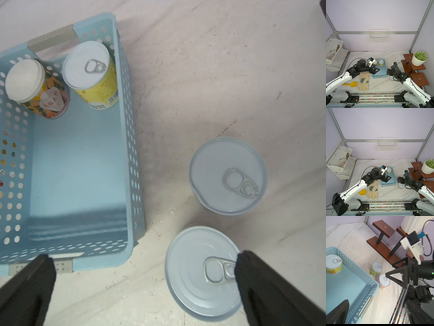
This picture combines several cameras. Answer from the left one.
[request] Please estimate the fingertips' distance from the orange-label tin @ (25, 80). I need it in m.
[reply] 0.300 m
